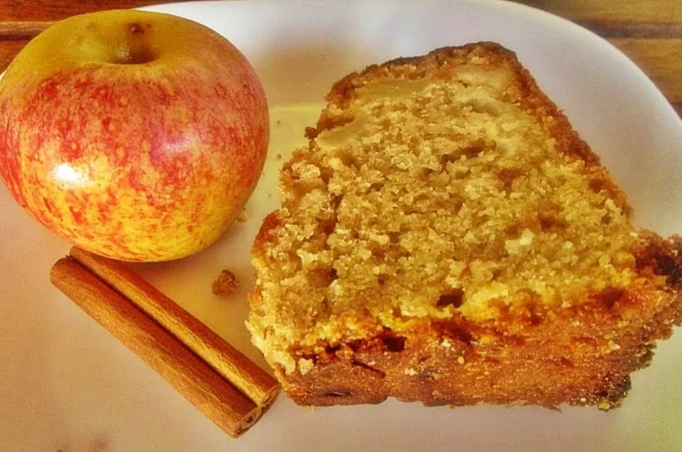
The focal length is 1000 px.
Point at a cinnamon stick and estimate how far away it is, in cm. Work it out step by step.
Location: (183, 327)
Edges: (74, 246), (275, 396)
Size in the image = √((275 − 74)² + (396 − 246)²) = 251 px
Real size ≈ 7.0 cm
Depth = focal length × real size / size in the image = 1000 × 7.0 / 251 = 27.9 cm
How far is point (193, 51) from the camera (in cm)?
27.6
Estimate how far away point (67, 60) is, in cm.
26.7
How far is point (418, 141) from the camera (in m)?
0.285
